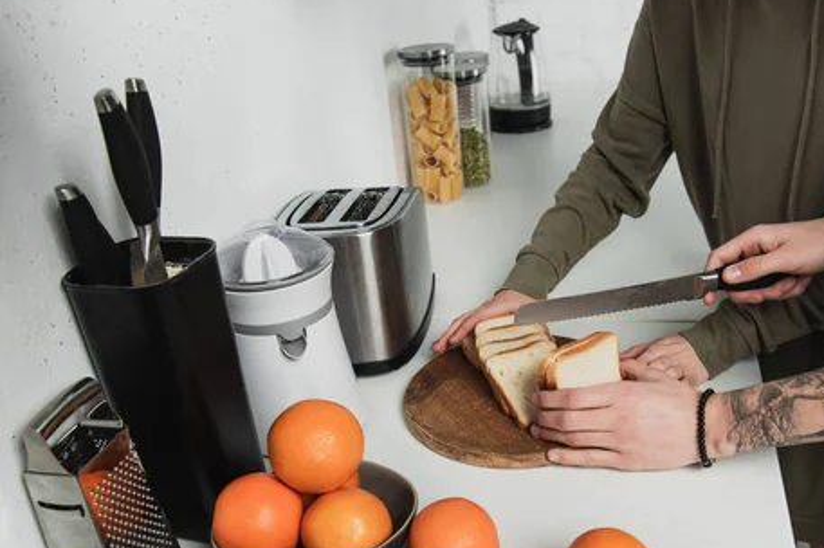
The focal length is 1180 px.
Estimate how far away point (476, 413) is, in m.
1.14
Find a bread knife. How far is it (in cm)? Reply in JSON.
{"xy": [637, 298], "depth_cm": 115.7}
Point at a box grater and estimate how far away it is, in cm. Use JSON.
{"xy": [101, 518], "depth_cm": 84.3}
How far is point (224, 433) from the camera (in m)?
0.93
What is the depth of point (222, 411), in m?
0.92
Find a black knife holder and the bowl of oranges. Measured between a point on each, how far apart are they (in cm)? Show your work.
Black knife holder: at (172, 381), depth ≈ 88.3 cm
Bowl of oranges: at (312, 505), depth ≈ 90.2 cm
Difference across the image ≈ 14.0 cm
Depth difference = 90.2 - 88.3 = 1.9 cm
Total distance = √(difference across the image² + depth difference²) = √(14.0² + 1.9²) = 14.1 cm
